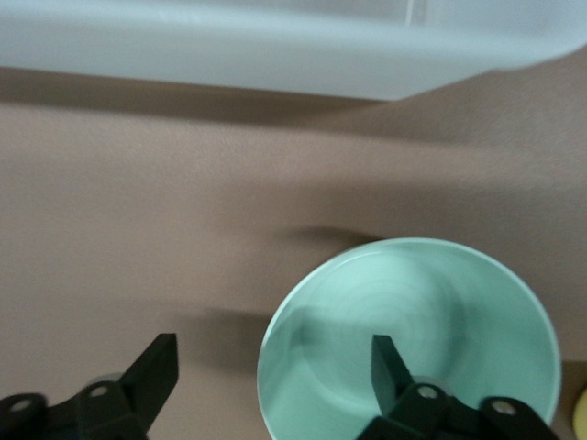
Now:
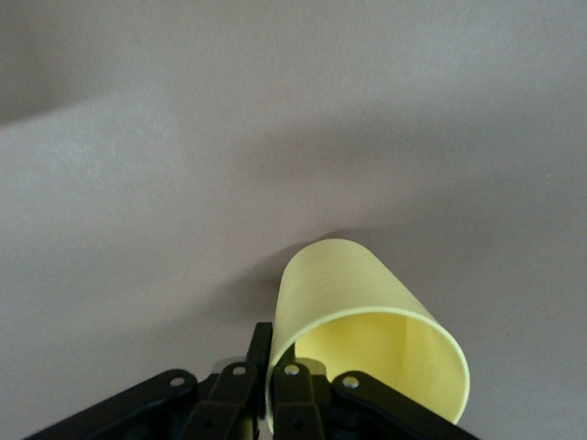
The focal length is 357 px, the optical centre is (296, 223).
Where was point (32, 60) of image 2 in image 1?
[474, 91]
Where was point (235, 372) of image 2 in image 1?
on the gripper
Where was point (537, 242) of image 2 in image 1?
out of view
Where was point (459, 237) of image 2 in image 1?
out of view
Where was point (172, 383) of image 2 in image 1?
on the gripper
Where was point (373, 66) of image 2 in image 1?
out of view
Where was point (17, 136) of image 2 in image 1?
[417, 156]
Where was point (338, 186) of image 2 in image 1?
out of view
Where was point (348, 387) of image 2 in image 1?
on the gripper
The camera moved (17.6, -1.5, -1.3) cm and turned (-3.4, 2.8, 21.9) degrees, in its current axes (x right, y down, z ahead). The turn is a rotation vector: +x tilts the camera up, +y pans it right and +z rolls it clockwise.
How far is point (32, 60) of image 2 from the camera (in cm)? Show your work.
Same point in image 1: (474, 91)
Lens distortion: small
Corrected for the turn = (474, 91) rotated by (3.4, -2.8, -21.9) degrees = (392, 15)
Shift in x = 392 - 32 = 360 px
Pixels from centre = 392 - 296 = 96 px
Depth = (focal length * move right - pixels from centre * move ahead) / shift = (357 * 17.6 - 96 * (-1.3)) / 360 = (6283.2 - (-124.8)) / 360 = 6408 / 360 = 17.8 cm
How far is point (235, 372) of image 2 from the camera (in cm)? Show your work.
Same point in image 1: it moves with the camera, so can't triangulate
Depth by eye ≈ 11.7 cm
